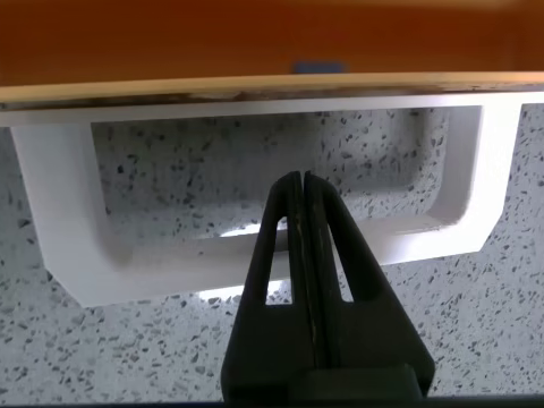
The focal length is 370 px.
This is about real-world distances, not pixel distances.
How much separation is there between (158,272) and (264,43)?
0.252 feet

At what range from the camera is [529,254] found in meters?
0.194

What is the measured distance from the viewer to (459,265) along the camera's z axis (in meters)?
0.184

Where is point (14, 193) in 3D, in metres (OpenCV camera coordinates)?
(-0.091, -0.004, 0.128)

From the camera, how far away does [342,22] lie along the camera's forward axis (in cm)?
11.5

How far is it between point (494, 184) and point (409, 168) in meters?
0.044

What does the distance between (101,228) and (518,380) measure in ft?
0.819

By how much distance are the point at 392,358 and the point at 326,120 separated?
4.03 inches

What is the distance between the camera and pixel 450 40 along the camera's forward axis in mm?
121

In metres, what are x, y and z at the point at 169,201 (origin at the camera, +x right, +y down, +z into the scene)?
(-0.040, -0.001, 0.141)

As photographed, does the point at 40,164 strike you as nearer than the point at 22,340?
Yes

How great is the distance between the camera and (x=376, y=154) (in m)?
0.157

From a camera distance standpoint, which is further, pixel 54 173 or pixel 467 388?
pixel 467 388

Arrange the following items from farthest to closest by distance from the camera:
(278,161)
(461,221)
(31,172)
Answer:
(278,161), (461,221), (31,172)

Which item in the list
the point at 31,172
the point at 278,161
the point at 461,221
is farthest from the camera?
the point at 278,161

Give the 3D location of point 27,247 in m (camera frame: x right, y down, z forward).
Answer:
(-0.090, 0.016, 0.134)

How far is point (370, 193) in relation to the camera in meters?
0.161

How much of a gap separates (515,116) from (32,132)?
141 millimetres

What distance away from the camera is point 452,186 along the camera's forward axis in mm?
128

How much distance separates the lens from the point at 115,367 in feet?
0.510

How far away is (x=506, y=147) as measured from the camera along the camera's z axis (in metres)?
0.117

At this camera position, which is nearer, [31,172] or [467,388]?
[31,172]

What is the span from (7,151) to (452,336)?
221mm
